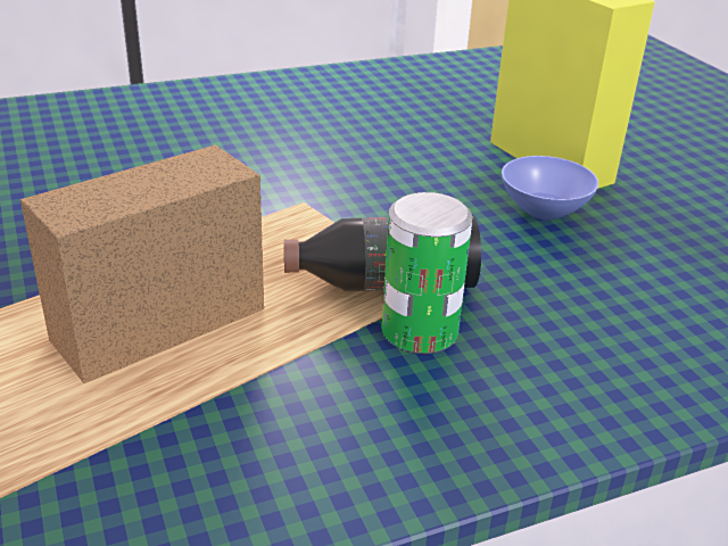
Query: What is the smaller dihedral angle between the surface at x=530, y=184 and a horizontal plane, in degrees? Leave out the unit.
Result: 47
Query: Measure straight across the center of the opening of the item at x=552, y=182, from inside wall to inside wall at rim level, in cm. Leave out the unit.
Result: 9.8
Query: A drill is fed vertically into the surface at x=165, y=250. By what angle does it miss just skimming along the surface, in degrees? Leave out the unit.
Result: 0
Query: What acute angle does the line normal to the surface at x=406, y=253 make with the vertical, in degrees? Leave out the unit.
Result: 90
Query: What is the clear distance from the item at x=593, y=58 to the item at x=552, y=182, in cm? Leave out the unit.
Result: 1.0
